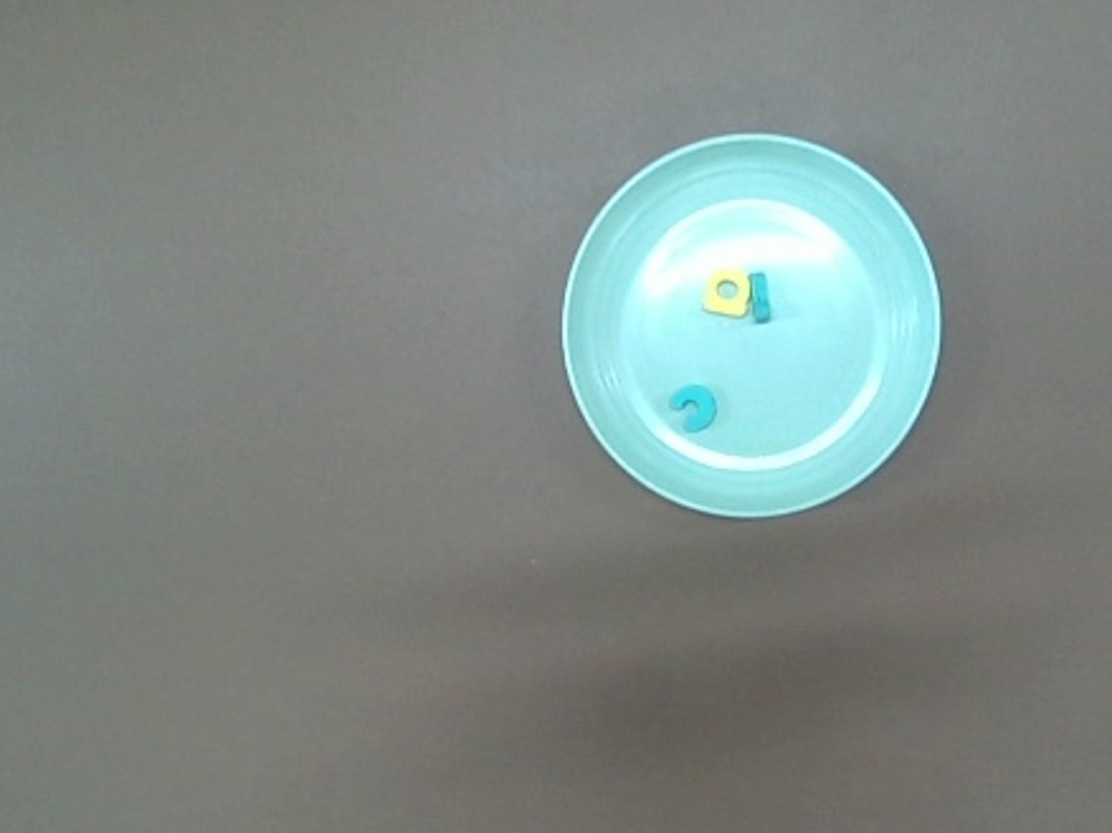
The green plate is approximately 7.7 in in width.
